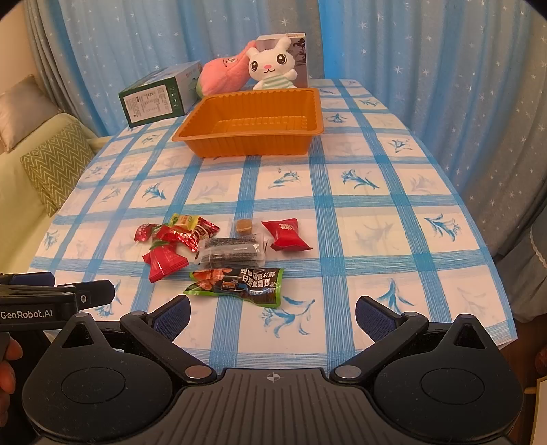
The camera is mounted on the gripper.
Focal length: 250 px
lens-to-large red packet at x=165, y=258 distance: 29.0 centimeters.
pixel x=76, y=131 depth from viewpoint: 101.2 centimeters.
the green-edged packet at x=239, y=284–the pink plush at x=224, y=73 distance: 64.5 centimeters.
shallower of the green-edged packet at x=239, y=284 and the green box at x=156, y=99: The green-edged packet.
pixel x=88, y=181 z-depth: 50.1 centimeters.
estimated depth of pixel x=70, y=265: 34.0 centimeters.
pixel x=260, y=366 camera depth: 23.1 centimeters.
